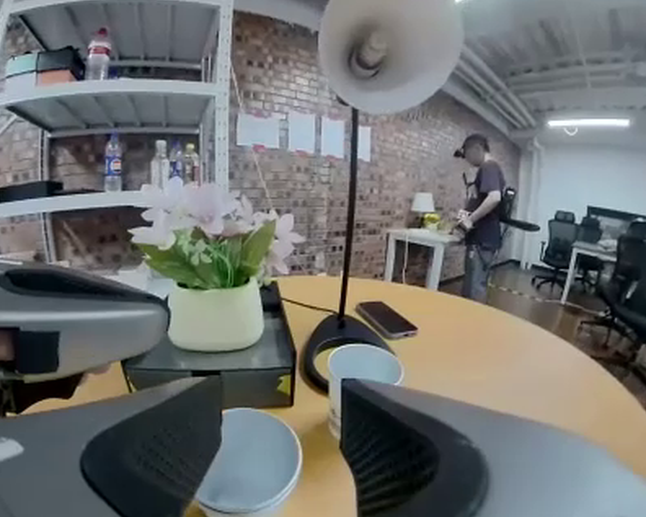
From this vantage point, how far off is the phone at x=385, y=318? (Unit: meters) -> 0.50 m.
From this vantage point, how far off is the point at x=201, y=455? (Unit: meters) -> 0.09 m.
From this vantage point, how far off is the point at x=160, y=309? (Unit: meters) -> 0.11 m.
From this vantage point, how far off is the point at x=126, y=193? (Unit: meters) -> 0.66 m.
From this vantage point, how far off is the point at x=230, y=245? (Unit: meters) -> 0.27 m.
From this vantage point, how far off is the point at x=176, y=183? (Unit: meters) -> 0.22 m.
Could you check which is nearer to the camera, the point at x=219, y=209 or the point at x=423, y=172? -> The point at x=219, y=209.
